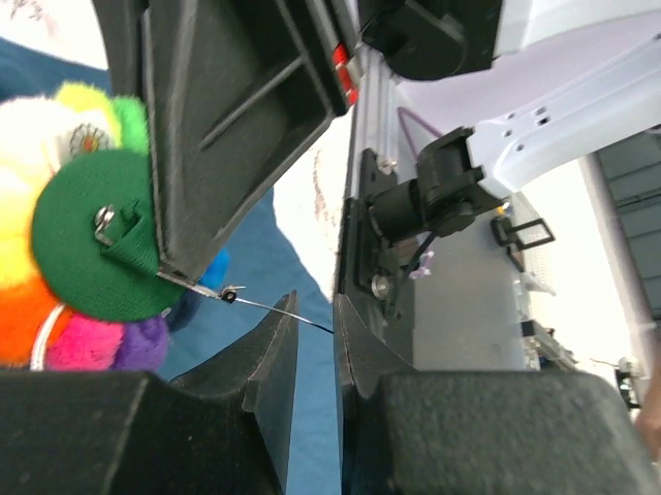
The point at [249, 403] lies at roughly 60 millimeters from the camera.
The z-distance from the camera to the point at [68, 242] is 87 millimeters.
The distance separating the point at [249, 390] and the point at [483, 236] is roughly 773 millimeters.
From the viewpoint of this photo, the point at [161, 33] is 106 millimeters away.
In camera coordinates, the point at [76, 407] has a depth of 32 millimeters.
